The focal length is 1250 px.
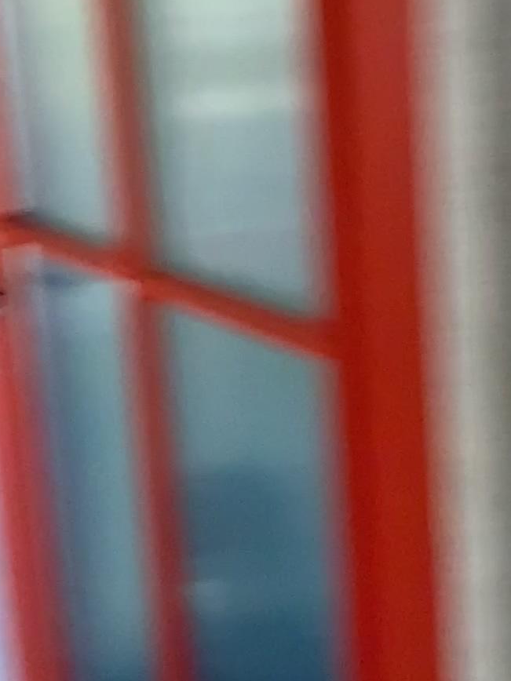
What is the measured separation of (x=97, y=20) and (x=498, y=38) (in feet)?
2.83

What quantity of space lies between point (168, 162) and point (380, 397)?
95cm

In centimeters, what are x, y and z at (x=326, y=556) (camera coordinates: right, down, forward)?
(8, 23, 141)

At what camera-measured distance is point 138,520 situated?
2.08 meters

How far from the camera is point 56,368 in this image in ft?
7.20

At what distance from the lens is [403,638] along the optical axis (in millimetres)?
1303

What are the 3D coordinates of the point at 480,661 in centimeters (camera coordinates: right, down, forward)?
(18, 26, 107)

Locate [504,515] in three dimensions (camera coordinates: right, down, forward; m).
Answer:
(0.19, 0.13, 1.01)

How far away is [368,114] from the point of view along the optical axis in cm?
113

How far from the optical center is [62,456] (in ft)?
7.62

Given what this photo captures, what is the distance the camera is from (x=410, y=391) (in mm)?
1200

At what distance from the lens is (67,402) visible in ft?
7.39

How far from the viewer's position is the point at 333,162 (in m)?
1.19

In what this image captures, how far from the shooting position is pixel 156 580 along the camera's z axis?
2.14 m
